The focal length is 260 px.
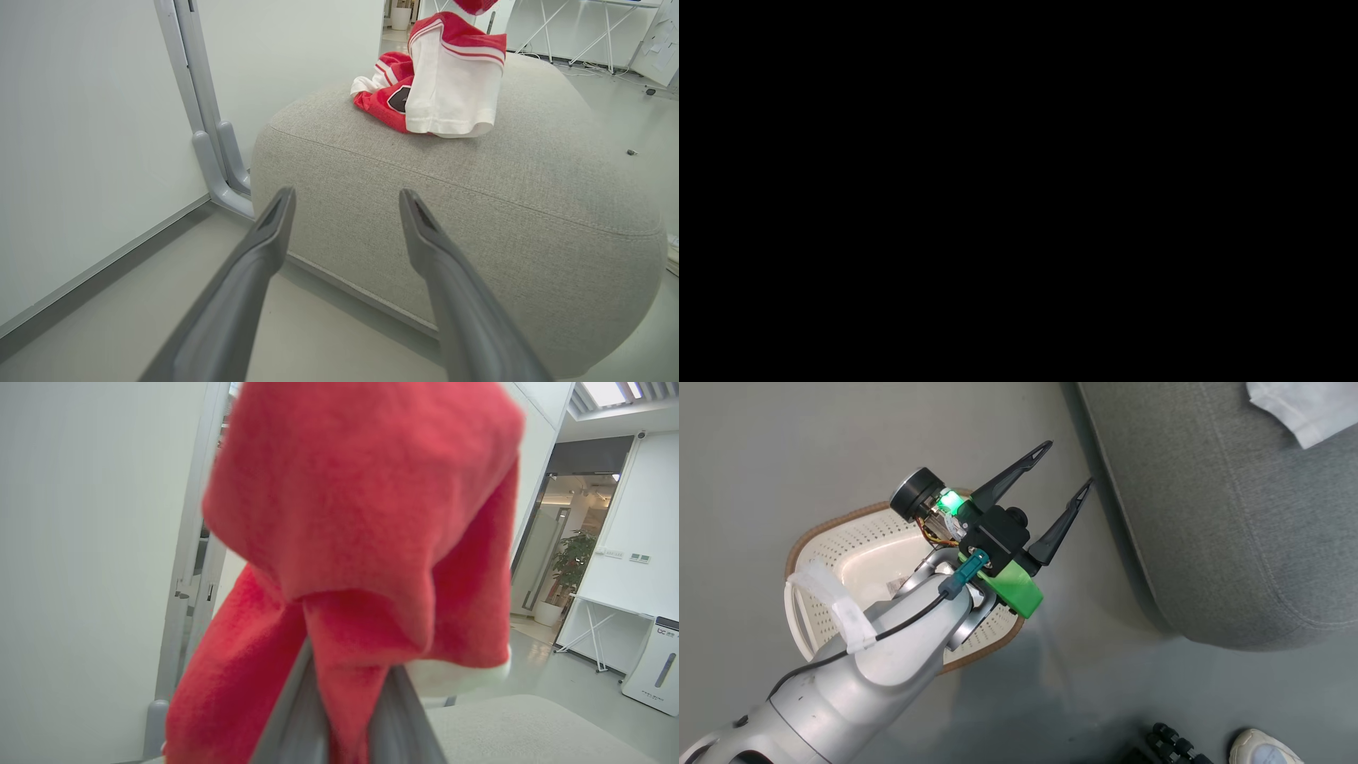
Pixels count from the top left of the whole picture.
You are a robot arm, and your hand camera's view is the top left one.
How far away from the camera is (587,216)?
0.814 feet

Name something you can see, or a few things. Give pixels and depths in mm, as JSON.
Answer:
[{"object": "seat", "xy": [478, 201], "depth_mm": 276}]

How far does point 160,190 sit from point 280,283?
1.042 feet

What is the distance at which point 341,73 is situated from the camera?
3.426 ft

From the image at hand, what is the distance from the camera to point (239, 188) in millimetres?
695

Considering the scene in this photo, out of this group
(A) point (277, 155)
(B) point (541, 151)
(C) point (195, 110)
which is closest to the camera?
(B) point (541, 151)

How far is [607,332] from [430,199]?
0.230 metres

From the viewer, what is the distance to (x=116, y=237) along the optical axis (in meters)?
0.484

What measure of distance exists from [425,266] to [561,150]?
1.088ft

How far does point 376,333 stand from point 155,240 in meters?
0.537

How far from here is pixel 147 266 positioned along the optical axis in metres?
0.548

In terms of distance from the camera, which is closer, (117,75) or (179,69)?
(117,75)

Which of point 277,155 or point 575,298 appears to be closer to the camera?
point 575,298

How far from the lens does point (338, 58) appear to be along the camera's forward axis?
3.256ft

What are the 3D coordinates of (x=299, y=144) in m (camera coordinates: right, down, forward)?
(-0.055, -0.055, 0.368)

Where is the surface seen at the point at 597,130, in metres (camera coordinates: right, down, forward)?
(0.376, -0.078, 0.363)

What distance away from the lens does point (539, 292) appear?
0.863 feet

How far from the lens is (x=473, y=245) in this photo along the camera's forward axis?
0.278 m
